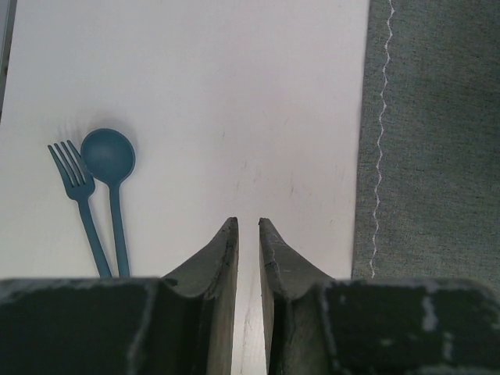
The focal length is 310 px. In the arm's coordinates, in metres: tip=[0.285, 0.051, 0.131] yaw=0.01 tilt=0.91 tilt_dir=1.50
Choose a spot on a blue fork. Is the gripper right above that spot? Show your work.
Blue fork: at (76, 179)
Where the gripper would land: (234, 213)
Offset right in the image ≈ -0.130 m
Offset up in the image ≈ 0.029 m
Image right, in the arm's axes = (cos(yaw), sin(yaw)) = (cos(0.01), sin(0.01)) = (1.000, 0.010)
Image up, in the arm's axes = (-sin(yaw), cos(yaw)) = (-0.010, 1.000)
Move = offset right × image right + offset up × image up = -0.130 × (1.000, 0.010) + 0.029 × (-0.010, 1.000) = (-0.130, 0.028) m
New position = tip + move = (0.285, 0.051) + (-0.130, 0.028) = (0.155, 0.079) m
Distance to move = √((-0.130)² + 0.028²) = 0.133 m
Lined up (within 0.02 m)? 0.133 ≥ 0.02, so no
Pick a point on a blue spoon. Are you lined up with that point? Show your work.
Blue spoon: at (108, 155)
Where the gripper would land: (234, 213)
Offset right in the image ≈ -0.102 m
Offset up in the image ≈ 0.048 m
Image right, in the arm's axes = (cos(yaw), sin(yaw)) = (cos(0.01), sin(0.01)) = (1.000, 0.010)
Image up, in the arm's axes = (-sin(yaw), cos(yaw)) = (-0.010, 1.000)
Move = offset right × image right + offset up × image up = -0.102 × (1.000, 0.010) + 0.048 × (-0.010, 1.000) = (-0.102, 0.047) m
New position = tip + move = (0.285, 0.051) + (-0.102, 0.047) = (0.183, 0.098) m
Distance to move = √((-0.102)² + 0.047²) = 0.112 m
Lined up (within 0.02 m)? 0.112 ≥ 0.02, so no
